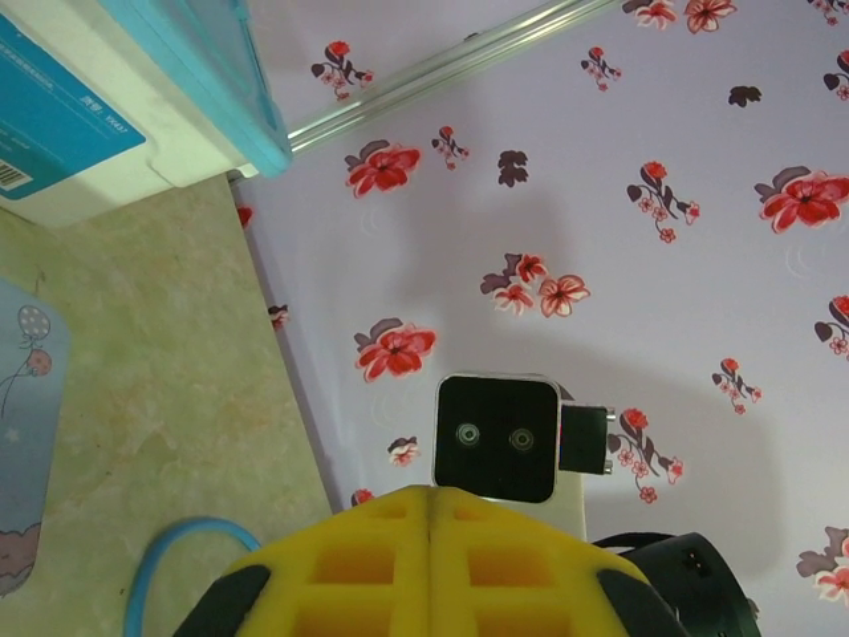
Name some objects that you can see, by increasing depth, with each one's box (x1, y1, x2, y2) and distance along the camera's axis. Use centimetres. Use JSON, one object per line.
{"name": "black cylindrical object", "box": [597, 533, 760, 637], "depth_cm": 21.9}
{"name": "blue cartoon mat", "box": [0, 280, 70, 597], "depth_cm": 23.0}
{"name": "blue hose", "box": [123, 518, 260, 637], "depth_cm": 39.3}
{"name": "clear plastic tube", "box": [289, 0, 620, 155], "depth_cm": 76.4}

